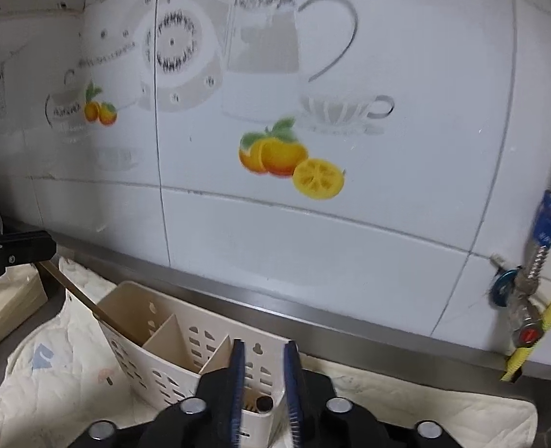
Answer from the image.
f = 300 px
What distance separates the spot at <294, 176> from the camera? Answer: 0.270 m.
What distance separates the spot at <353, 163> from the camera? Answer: 0.248 m.
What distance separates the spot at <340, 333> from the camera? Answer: 0.292 m.
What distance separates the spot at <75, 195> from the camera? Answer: 0.384 m.
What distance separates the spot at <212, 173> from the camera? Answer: 0.297 m.
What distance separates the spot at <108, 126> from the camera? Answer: 0.313 m.
